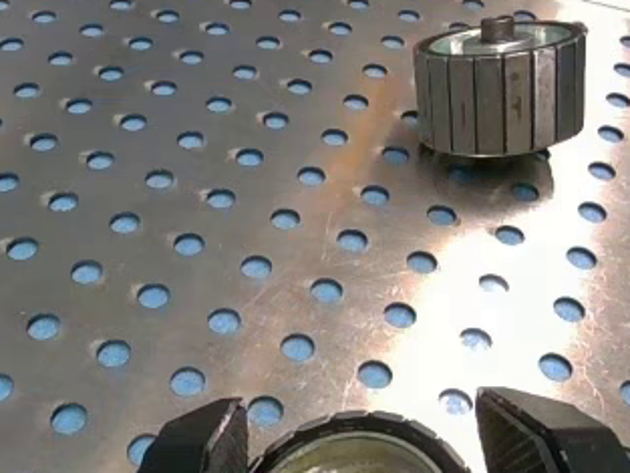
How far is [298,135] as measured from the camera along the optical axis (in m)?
0.201

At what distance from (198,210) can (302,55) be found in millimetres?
67

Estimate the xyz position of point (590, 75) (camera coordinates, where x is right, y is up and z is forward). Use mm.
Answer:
(76, 44, 226)

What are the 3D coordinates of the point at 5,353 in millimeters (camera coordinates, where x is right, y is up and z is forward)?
(-60, -23, 150)

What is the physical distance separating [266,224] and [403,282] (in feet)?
0.110

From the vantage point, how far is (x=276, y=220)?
0.182m

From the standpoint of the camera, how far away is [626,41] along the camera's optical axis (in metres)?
0.240

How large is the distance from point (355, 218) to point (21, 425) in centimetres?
8.4

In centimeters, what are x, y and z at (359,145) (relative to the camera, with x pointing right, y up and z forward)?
(1.1, 2.2, 19.9)

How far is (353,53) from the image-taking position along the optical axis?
0.227 meters

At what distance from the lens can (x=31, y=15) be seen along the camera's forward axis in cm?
23.7

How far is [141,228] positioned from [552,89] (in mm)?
95

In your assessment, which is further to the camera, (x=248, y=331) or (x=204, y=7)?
(x=204, y=7)

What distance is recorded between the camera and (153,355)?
15.1 centimetres

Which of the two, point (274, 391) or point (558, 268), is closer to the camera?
point (274, 391)

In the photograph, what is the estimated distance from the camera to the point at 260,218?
0.180m

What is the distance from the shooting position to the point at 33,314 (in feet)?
0.516

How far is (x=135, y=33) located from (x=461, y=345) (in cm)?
13.6

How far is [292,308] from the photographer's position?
0.529 feet

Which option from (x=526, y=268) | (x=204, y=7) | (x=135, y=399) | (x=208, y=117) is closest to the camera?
(x=135, y=399)

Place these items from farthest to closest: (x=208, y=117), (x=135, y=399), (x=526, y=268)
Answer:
(x=208, y=117), (x=526, y=268), (x=135, y=399)

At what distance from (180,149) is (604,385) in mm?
111
